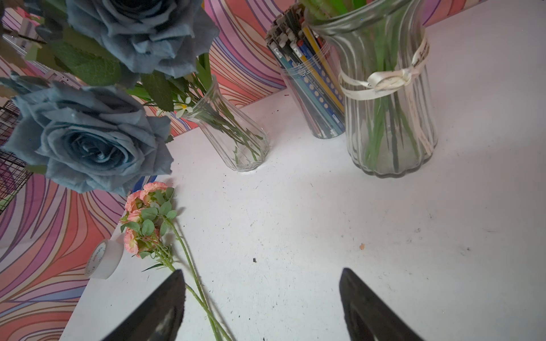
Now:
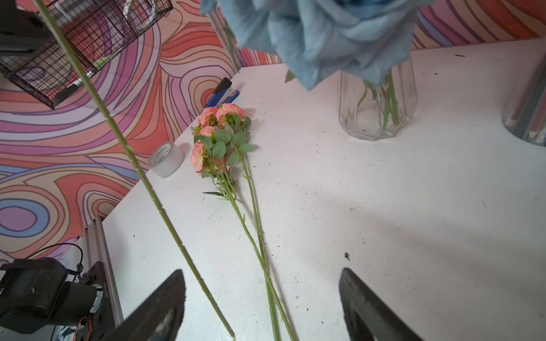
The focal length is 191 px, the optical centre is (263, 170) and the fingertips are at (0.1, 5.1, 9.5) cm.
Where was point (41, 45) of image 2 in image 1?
out of view
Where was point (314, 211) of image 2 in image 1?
[230, 239]
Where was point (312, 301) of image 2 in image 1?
[241, 308]
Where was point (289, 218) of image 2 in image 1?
[215, 254]
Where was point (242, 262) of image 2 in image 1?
[191, 312]
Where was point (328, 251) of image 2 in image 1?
[243, 264]
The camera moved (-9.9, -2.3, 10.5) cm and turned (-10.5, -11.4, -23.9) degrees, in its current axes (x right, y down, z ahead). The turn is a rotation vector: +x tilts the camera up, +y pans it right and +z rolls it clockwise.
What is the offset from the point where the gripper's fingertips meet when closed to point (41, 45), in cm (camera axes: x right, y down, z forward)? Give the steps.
Match in image 1: out of view, so can't triangulate
Depth by eye ≈ 15.2 cm
Right of the camera ≈ -17.7 cm
Down from the camera ≈ -9.3 cm
From the fingertips = (right, down, depth) - fingertips = (-17.7, -9.3, 15.2) - (0.1, 5.1, 9.5) = (-17.8, -14.4, 5.7) cm
Between the fingers? no
